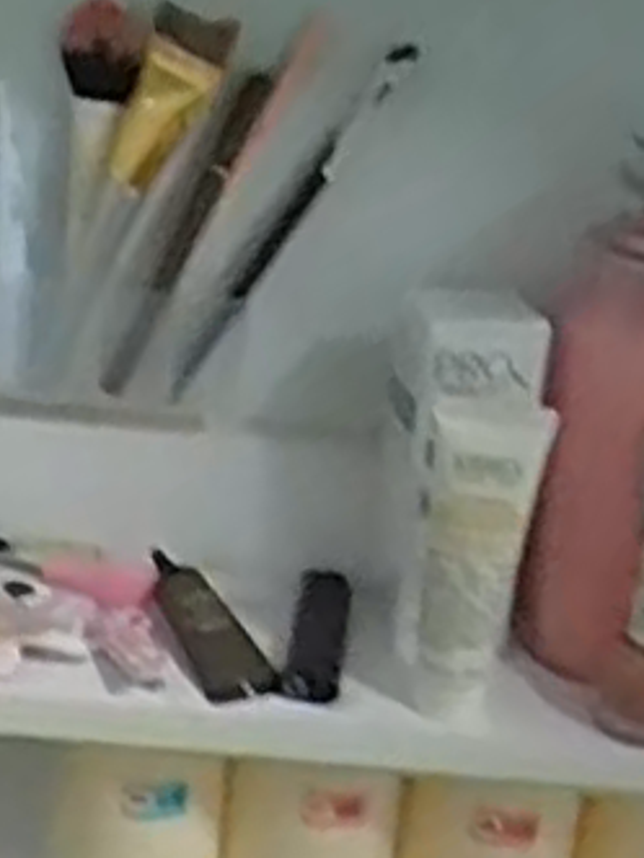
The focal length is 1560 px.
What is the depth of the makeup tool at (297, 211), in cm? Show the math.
Opposite edges: (413, 42), (170, 386)
Physical size parallel to the image plane ≈ 14.9 cm
Apparent size = √((413 − 170)² + (386 − 42)²) = 421 px
Distance from the camera = focal length × physical size / apparent size = 1560 × 14.9 / 421 = 55.2 cm
